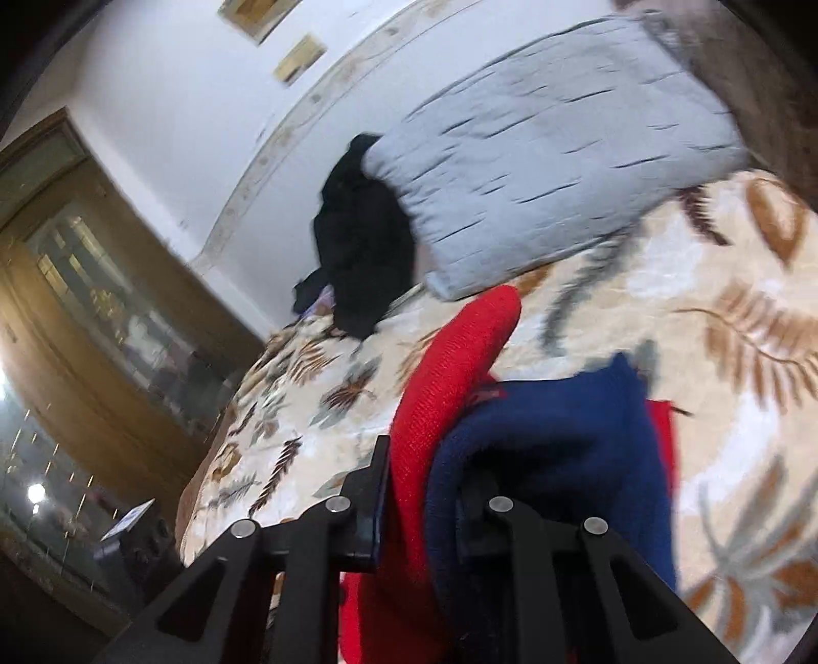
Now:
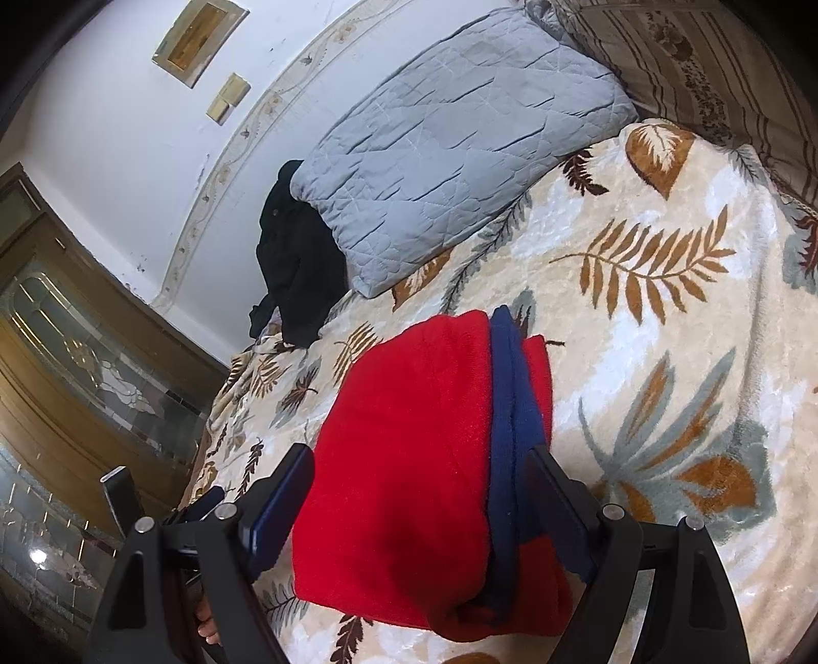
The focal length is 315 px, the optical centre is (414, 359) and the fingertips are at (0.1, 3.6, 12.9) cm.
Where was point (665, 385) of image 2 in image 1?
[778, 484]
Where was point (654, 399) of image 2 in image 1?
[767, 496]
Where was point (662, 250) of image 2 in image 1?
[786, 330]
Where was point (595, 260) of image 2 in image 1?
[722, 323]
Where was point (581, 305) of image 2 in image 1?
[709, 373]
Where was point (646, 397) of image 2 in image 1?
[761, 493]
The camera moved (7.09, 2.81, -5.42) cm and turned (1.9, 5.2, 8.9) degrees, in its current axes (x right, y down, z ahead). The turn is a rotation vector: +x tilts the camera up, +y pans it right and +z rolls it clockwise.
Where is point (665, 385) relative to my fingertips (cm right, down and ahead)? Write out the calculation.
Same point in image 1: (778, 484)
Lens distortion: too large to triangulate
Estimated depth: about 14.8 cm
Right of the camera: about 15.4 cm
Down from the camera: about 1.6 cm
From the fingertips = (right, down, depth) - fingertips = (15.4, 1.6, 14.8) - (0.1, 3.6, 12.9) = (15.3, -2.0, 1.9) cm
Would the fingertips close on that exact spot? no
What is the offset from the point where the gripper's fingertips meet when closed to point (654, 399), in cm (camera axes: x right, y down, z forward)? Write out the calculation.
Same point in image 1: (767, 496)
Lens distortion: too large to triangulate
Estimated depth: about 14.9 cm
Right of the camera: about 14.5 cm
Down from the camera: about 2.4 cm
From the fingertips = (right, down, depth) - fingertips = (14.5, 2.4, 14.9) - (0.1, 3.6, 12.9) = (14.4, -1.2, 2.0) cm
Would the fingertips close on that exact spot? no
